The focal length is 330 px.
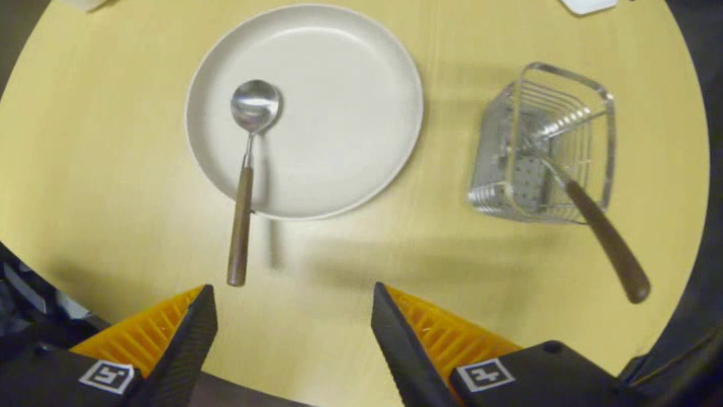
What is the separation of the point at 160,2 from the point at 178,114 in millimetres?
226

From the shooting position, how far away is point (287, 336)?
0.287m

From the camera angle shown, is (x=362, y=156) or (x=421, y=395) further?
(x=362, y=156)

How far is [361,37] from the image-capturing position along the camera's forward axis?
0.914 feet

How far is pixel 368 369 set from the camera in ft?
0.912

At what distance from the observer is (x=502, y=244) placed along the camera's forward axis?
0.278m

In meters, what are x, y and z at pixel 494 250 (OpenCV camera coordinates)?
(0.120, 0.050, 0.278)

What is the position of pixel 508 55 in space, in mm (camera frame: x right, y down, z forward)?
(158, -164, 284)

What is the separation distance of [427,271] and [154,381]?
0.242m

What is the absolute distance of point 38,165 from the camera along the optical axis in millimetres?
326

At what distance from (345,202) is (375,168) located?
0.138 feet

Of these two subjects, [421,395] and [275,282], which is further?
[275,282]

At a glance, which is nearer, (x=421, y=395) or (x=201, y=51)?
(x=421, y=395)

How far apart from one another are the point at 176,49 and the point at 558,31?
458 mm

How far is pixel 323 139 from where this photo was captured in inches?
11.30

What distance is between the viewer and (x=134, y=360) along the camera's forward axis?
75 millimetres

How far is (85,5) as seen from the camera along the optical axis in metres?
0.283

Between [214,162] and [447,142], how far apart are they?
0.214 metres

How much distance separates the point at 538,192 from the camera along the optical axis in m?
0.269

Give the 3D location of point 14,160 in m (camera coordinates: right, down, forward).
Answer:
(-0.601, -0.066, 0.335)

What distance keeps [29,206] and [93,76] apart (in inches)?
10.43
